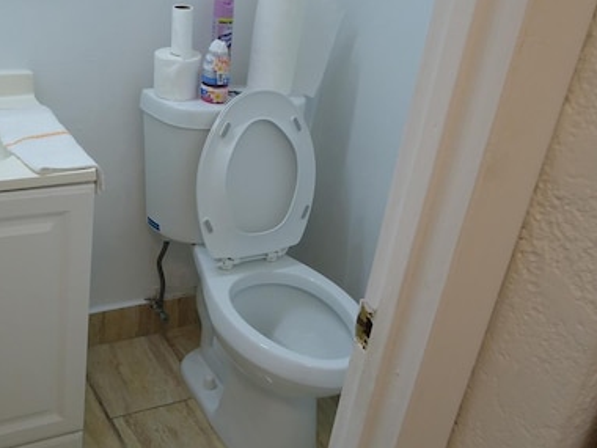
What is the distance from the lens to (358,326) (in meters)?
0.76

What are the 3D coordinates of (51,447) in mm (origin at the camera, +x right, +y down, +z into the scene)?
(-586, 530, 1585)

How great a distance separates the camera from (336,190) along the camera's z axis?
2.11 metres

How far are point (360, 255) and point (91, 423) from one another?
2.91 ft

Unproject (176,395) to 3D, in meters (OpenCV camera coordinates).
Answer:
(-0.35, 0.50, 1.97)

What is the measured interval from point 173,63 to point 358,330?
1101mm

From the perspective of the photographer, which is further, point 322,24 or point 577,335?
point 322,24

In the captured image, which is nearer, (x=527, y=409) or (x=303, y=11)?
(x=527, y=409)

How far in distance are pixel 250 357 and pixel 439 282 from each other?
3.19 ft

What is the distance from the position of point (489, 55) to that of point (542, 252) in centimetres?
18

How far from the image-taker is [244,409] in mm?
1766

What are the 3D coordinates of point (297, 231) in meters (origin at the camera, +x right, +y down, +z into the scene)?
(0.00, 0.02, 1.88)

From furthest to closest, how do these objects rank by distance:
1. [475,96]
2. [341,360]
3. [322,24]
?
1. [322,24]
2. [341,360]
3. [475,96]

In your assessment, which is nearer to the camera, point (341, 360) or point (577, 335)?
point (577, 335)

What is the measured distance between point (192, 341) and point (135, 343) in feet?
0.60

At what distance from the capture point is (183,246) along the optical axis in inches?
83.7

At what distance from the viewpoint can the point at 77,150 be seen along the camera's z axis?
4.50ft

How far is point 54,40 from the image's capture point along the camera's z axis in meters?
1.65

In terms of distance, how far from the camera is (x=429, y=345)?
0.67 meters

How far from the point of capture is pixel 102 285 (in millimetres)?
2047

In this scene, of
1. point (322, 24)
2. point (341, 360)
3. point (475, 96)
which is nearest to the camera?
point (475, 96)

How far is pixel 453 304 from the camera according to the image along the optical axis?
652 millimetres

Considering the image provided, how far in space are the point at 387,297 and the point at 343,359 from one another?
3.18 ft
